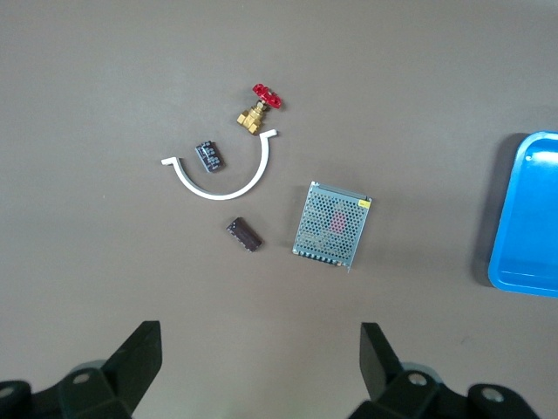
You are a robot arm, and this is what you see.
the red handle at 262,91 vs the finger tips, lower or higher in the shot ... higher
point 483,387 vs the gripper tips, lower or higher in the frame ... lower
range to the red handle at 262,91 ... 52 cm
